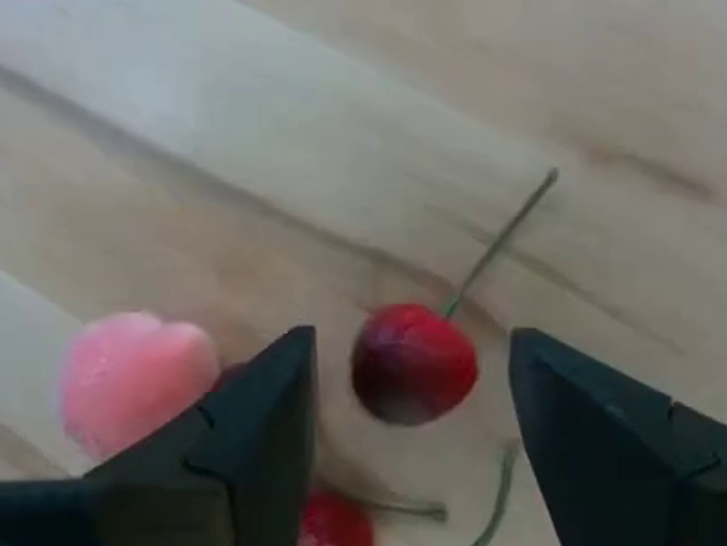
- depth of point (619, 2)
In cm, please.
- Maybe 9.4 centimeters.
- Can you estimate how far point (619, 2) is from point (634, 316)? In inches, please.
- Straight line: 2.1 inches.
